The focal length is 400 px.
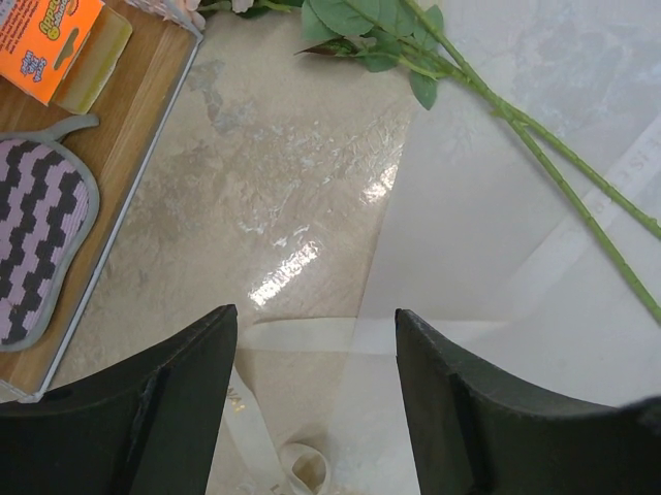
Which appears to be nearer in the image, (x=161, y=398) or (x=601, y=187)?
(x=161, y=398)

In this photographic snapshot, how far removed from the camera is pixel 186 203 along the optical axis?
0.961ft

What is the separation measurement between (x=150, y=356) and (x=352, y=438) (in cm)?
22.8

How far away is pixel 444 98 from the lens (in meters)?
0.272

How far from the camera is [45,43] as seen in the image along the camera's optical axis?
0.234 m

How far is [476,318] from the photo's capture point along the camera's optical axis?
0.275m

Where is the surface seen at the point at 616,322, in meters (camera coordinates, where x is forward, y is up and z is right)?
(0.265, -0.048, 0.186)

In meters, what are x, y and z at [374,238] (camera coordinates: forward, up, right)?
(0.280, 0.008, 0.026)

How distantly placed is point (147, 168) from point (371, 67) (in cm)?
17.7

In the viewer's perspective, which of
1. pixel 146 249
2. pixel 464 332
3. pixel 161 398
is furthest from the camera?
pixel 146 249

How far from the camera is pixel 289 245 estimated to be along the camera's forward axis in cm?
28.6

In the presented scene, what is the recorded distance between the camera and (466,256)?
27.4 cm

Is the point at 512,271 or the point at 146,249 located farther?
the point at 146,249

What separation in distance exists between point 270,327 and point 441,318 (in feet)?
0.396

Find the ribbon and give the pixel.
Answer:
(310, 335)

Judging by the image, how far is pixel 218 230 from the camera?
291 millimetres

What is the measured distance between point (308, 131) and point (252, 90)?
5.0 centimetres

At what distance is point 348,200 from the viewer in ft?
0.922
